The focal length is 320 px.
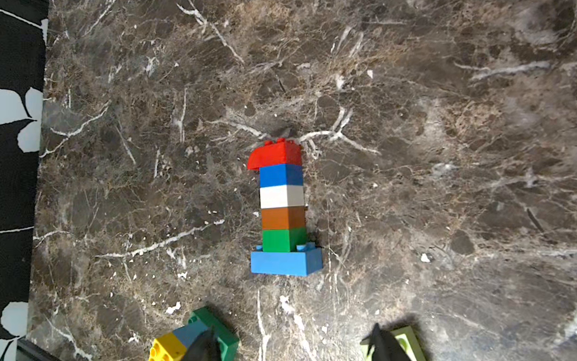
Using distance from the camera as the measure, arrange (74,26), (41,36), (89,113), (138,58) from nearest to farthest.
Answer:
(138,58) → (89,113) → (74,26) → (41,36)

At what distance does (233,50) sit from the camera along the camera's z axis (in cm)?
39.0

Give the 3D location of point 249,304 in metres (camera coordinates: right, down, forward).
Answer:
(-0.042, 0.126, 0.362)

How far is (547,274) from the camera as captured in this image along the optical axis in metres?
0.221

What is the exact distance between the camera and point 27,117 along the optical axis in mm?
718

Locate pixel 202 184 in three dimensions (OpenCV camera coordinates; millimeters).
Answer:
(-110, 4, 411)

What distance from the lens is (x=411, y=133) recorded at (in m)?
0.272

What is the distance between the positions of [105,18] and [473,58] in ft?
1.980

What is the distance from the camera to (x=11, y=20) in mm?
694

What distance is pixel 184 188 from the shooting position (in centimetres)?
43.0

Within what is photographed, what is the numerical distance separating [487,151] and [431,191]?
50mm

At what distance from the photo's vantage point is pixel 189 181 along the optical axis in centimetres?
42.4

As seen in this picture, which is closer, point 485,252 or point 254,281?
point 485,252

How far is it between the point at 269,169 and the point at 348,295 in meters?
0.131

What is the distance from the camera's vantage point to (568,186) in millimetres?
215

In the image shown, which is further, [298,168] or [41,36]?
[41,36]

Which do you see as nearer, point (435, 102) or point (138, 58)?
point (435, 102)

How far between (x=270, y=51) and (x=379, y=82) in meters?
0.137

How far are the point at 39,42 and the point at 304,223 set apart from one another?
0.806m

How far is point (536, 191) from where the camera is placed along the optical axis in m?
0.224

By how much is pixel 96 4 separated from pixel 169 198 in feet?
1.353

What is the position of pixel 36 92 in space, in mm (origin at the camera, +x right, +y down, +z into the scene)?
(-581, -191, 732)

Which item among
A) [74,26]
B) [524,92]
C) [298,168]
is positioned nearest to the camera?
[524,92]
